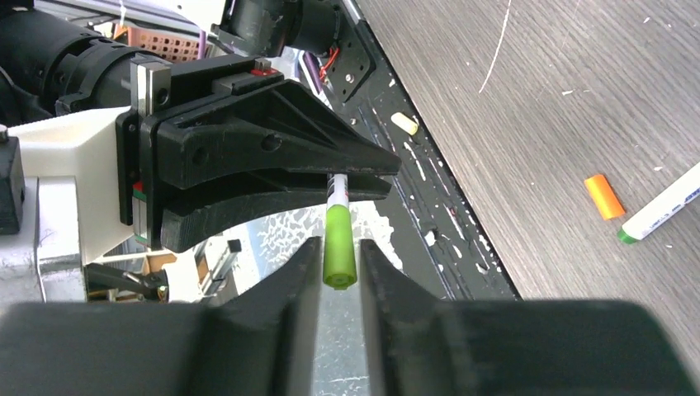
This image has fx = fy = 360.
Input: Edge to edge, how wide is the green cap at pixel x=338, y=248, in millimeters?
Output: 10 millimeters.
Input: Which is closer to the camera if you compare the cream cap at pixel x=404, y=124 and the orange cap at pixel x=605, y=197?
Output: The orange cap.
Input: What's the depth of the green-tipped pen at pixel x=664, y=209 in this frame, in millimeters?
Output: 216 millimeters.
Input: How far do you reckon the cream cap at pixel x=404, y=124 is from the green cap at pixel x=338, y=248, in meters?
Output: 0.273 meters.
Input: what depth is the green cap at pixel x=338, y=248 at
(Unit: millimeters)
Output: 131 millimeters.
